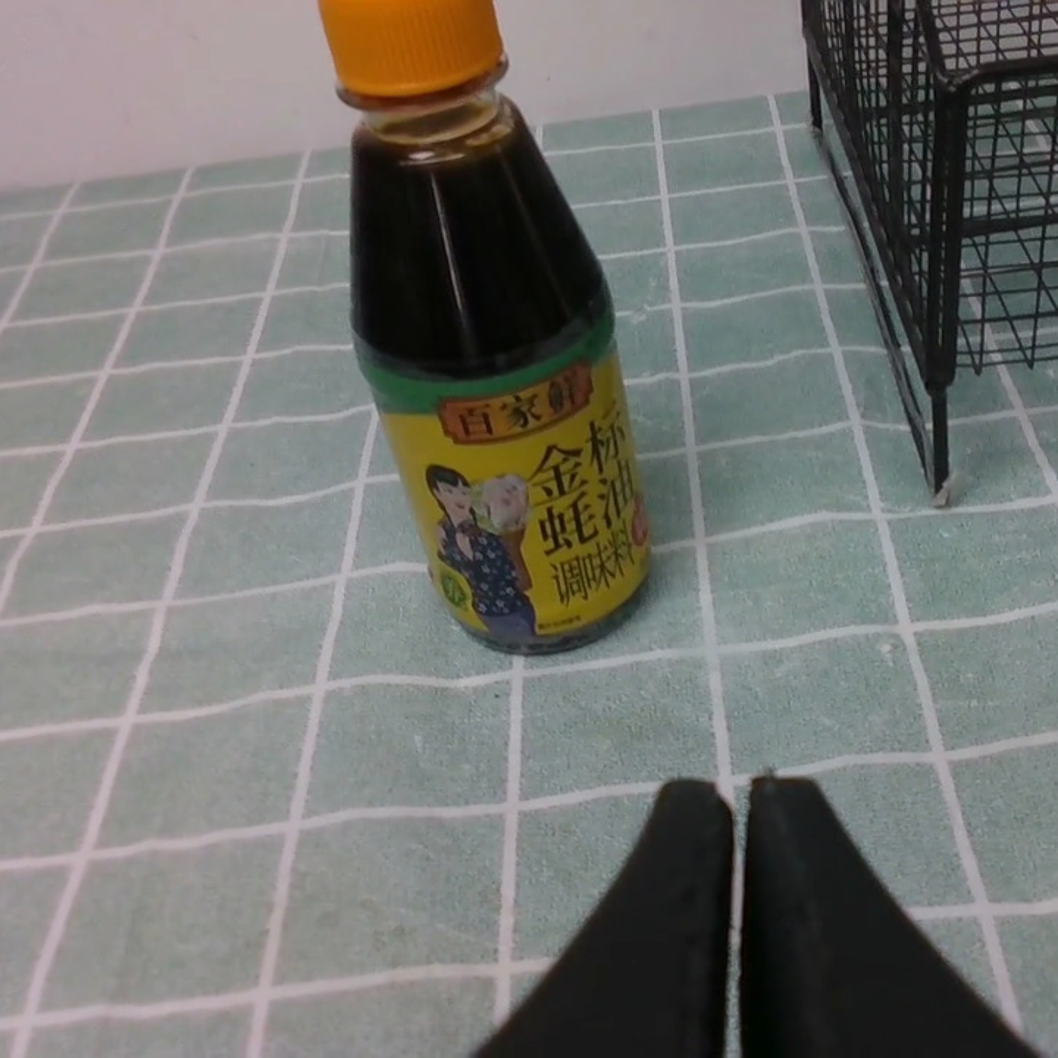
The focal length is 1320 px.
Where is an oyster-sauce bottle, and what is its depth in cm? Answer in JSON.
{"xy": [504, 382], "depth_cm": 26.7}
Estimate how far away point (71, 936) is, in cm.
27.4
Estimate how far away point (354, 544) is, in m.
0.361
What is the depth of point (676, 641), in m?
0.322
